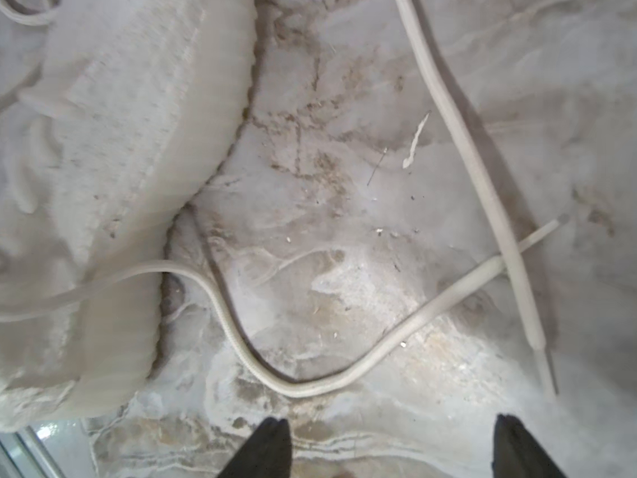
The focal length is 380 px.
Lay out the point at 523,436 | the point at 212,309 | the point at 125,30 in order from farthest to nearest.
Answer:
the point at 212,309 > the point at 125,30 > the point at 523,436

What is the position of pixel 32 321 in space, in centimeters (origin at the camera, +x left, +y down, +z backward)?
(10.1, 2.7, -16.2)

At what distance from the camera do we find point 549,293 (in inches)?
4.08

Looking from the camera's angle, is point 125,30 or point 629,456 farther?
point 125,30

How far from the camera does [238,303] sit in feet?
0.593

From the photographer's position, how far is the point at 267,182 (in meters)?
0.160

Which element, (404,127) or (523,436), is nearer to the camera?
(523,436)

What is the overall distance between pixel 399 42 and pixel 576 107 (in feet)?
0.191

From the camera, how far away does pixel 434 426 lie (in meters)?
0.134

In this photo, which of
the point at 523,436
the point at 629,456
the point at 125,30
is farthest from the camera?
the point at 125,30

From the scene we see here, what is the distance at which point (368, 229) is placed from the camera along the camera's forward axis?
0.136 meters

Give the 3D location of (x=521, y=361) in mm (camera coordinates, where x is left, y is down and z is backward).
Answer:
(-65, 37, -112)

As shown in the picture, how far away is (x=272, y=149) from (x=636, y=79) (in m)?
0.124

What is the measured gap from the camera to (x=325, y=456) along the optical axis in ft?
0.544

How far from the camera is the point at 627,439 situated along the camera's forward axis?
0.320ft

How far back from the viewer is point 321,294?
15.3cm

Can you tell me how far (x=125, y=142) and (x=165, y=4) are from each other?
0.144ft

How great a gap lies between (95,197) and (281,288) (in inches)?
2.84

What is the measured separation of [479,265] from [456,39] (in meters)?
0.066

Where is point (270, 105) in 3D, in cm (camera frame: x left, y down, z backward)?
(1.7, -4.9, -15.3)

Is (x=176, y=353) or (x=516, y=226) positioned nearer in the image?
(x=516, y=226)

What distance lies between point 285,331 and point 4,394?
0.101m

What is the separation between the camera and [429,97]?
11.5 centimetres
